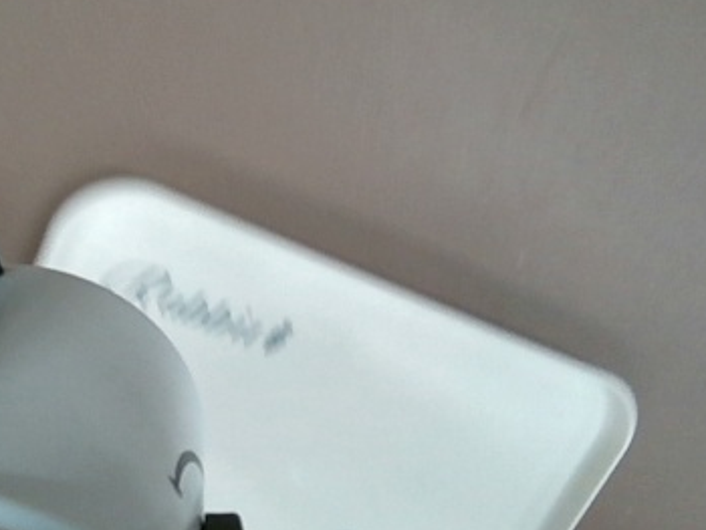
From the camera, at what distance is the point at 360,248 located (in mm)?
351

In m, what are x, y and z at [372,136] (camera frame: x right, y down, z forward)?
(0.007, -0.054, 0.336)

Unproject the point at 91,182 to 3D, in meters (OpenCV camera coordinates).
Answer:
(-0.107, -0.034, 0.310)

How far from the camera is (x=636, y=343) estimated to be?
1.327 feet

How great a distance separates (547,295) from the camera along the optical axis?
15.04 inches

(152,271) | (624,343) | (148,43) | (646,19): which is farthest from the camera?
(624,343)

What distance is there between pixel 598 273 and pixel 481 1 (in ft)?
0.457

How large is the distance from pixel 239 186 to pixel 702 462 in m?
0.294

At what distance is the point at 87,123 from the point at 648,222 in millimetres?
257

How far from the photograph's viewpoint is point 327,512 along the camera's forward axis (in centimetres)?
38.5

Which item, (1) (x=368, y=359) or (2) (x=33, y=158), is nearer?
(2) (x=33, y=158)

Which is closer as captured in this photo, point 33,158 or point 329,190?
point 33,158

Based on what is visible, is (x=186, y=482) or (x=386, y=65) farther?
(x=386, y=65)

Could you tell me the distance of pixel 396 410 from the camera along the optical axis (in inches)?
14.75

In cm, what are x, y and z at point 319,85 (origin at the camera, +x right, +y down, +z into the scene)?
(-1.4, -7.4, 32.5)

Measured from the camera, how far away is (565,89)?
1.151ft

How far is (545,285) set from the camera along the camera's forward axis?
0.380m

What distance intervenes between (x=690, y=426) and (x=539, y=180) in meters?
0.168

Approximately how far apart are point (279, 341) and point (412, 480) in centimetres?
10.4

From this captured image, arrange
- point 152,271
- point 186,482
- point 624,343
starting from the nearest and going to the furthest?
point 186,482 → point 152,271 → point 624,343

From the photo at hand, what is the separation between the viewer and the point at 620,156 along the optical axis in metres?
0.368

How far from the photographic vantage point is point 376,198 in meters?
0.345

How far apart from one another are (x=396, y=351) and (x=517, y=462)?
9.4 cm
